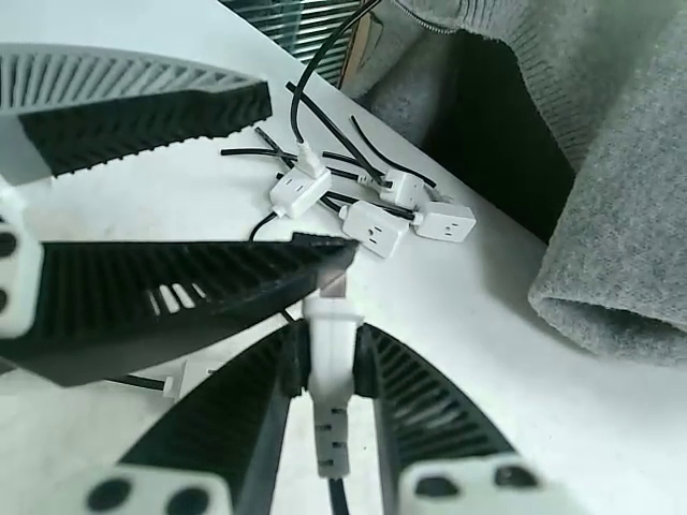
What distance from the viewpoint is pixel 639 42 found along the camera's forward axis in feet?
1.03

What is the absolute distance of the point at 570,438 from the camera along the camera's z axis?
0.35 metres

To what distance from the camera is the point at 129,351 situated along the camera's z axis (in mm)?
95

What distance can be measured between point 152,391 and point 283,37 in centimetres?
99.9

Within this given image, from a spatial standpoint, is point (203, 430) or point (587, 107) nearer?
point (203, 430)

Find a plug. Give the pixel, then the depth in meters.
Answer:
(334,430), 0.126 meters

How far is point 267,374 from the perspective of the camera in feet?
0.36

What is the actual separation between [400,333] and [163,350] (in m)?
0.28

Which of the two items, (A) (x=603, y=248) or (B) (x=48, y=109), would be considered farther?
(A) (x=603, y=248)

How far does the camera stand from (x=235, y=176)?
41.1 cm

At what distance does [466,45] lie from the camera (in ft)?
1.59

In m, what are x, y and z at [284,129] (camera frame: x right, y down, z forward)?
(-0.066, -0.126, 0.474)

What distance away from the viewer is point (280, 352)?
11.9cm

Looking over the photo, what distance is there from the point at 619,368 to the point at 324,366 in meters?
0.37

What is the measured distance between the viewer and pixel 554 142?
449 mm

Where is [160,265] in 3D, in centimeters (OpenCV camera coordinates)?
(-4.1, 0.2, 10.4)

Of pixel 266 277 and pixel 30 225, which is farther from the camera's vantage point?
pixel 30 225

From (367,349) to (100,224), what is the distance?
0.28 metres
